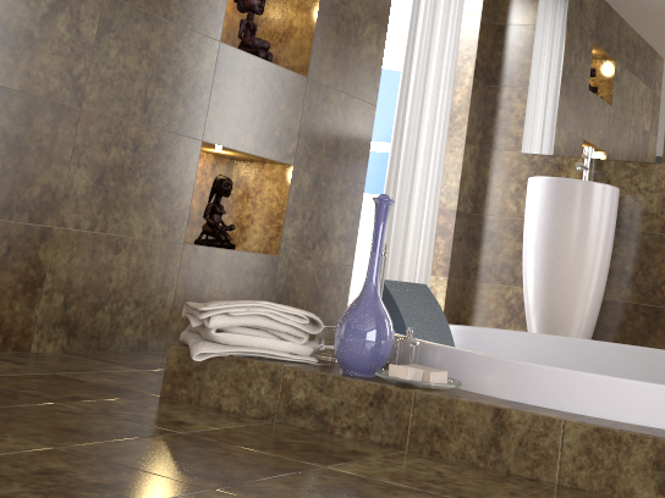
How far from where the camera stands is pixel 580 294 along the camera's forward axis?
16.6 ft

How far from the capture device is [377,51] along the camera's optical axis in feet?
15.4

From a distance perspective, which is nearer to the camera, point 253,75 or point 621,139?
point 253,75

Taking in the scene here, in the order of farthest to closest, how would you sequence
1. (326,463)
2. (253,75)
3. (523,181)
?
(523,181), (253,75), (326,463)

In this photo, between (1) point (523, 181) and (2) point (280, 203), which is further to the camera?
(1) point (523, 181)

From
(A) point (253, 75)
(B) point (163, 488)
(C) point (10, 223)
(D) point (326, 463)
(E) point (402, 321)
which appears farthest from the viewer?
(A) point (253, 75)

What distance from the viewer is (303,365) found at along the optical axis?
2.56 m

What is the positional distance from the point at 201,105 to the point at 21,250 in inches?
33.9

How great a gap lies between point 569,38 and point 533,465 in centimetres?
380

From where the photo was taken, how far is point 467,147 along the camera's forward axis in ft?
18.5

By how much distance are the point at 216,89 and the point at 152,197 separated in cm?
47

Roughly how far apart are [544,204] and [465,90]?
877mm

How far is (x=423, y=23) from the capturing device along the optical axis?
4.94 metres

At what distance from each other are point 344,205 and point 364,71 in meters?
0.60

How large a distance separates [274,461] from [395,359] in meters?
0.60

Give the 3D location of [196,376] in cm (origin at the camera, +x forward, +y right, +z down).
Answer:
(263, -31, 29)

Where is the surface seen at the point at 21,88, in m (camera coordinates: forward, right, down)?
(3.03, -0.87, -0.45)

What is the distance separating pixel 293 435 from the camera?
236cm

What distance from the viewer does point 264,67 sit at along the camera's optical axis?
157 inches

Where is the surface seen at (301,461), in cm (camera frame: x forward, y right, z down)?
(208, -5, 38)

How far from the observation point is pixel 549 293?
5.09 m

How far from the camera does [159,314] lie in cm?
368

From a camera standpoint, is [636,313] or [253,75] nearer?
[253,75]
